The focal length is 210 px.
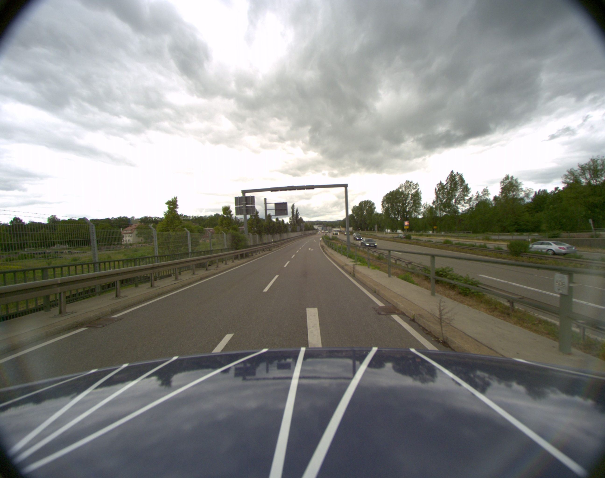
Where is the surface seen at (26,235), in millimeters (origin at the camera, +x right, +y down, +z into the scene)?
(-6108, -133, 4689)

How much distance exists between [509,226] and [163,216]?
7390 cm

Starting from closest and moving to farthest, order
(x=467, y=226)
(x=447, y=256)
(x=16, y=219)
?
(x=16, y=219), (x=447, y=256), (x=467, y=226)

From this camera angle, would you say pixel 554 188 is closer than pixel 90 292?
No

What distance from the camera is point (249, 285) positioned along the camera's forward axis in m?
8.23

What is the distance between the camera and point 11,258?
4.44m

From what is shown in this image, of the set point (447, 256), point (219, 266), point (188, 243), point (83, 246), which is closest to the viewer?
point (83, 246)

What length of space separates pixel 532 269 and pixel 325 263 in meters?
16.2

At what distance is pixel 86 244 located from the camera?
596 centimetres

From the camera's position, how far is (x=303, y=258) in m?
18.4

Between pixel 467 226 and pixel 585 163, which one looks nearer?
pixel 585 163

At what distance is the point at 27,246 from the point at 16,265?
432 millimetres

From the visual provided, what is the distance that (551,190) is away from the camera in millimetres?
41942

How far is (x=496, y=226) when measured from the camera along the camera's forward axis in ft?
196

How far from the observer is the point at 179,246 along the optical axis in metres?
11.7

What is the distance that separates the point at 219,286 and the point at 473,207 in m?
76.0

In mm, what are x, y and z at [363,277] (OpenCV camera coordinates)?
(2447, 1469, 8682)

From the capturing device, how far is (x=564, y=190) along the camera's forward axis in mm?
39237

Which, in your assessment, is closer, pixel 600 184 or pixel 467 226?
pixel 600 184

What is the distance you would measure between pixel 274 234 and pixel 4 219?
1257 inches

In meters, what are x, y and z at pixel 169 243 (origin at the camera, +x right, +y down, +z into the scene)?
(-7.02, 0.10, 11.10)

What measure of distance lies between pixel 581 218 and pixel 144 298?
60100 millimetres

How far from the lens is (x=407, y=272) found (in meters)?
15.4
